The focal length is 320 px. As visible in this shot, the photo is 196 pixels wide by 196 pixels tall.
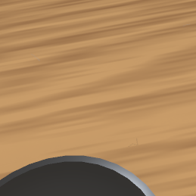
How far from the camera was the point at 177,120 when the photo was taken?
0.565 ft

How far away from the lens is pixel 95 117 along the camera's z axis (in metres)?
0.185

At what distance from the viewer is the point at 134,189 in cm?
13.2

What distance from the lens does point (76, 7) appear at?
0.825ft

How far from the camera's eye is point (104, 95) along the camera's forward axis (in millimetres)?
194

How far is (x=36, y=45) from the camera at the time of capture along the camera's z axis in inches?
9.20

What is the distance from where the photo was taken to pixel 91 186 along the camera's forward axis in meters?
0.147

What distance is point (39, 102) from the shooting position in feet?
0.660

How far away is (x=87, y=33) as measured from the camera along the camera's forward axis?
0.231m
